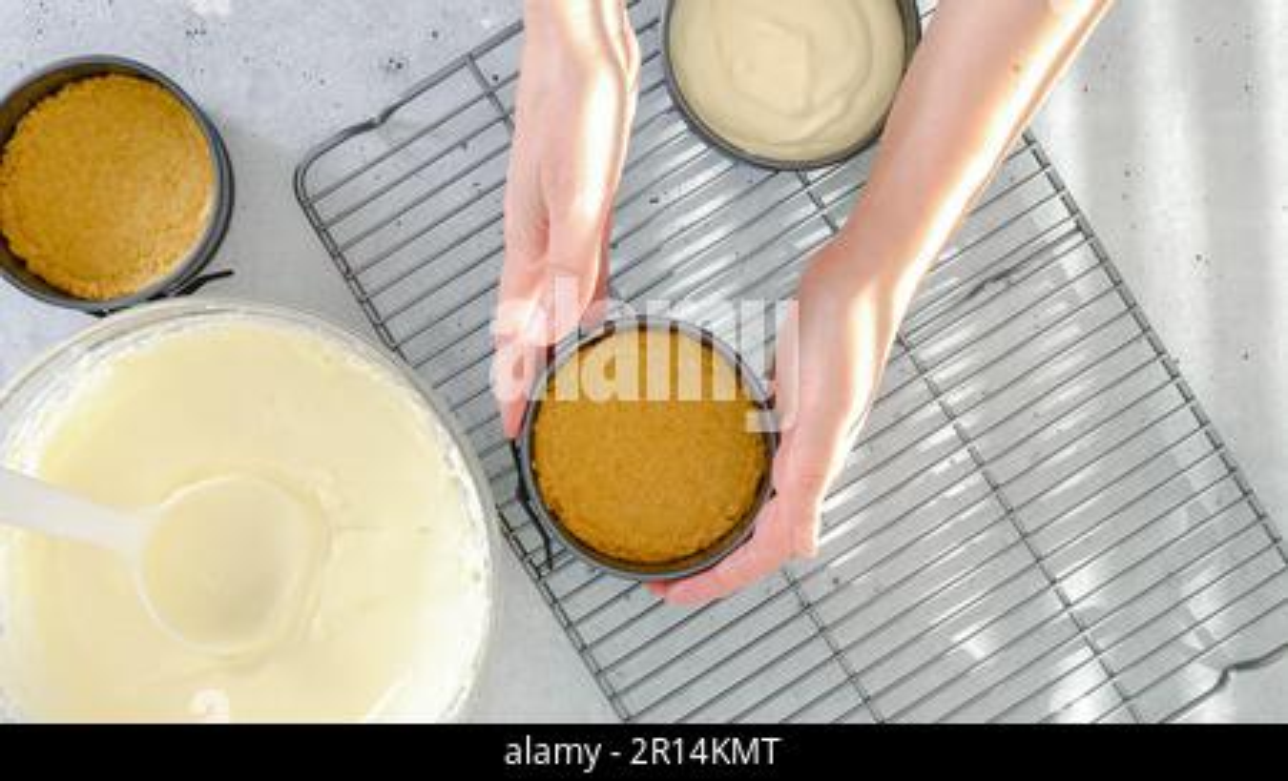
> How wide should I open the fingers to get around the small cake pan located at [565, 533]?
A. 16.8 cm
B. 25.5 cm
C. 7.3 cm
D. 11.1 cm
D
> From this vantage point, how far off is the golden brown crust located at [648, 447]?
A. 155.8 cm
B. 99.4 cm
B
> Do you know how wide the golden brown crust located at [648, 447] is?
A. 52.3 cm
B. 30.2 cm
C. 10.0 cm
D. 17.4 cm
C
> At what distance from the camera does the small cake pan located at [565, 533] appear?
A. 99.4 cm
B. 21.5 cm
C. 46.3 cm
A
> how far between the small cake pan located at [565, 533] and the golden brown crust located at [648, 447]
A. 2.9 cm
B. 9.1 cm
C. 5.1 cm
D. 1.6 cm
C
